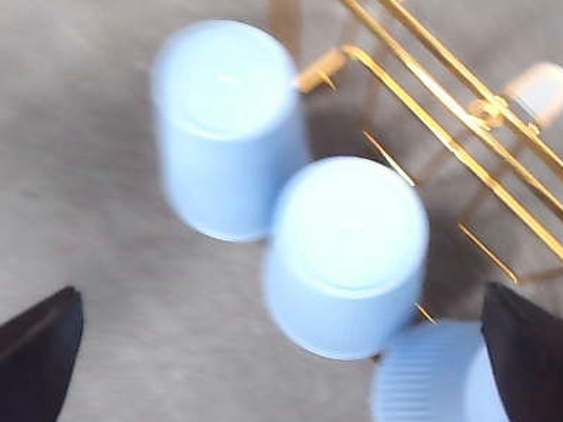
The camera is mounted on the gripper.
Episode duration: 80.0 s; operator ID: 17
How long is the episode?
The episode lasts 80.0 s.

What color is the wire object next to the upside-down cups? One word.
Gold

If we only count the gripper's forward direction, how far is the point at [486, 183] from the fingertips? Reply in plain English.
Close to 26.6 cm.

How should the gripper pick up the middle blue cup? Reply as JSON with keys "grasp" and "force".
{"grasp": "close the jaws on opposite sides of the cup", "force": "gentle"}

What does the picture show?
Light blue cups sit upside down on a gray surface beside a gold wire rack, with dark gripper jaws at the bottom corners.

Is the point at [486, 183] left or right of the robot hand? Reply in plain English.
Right for the point at [486, 183].

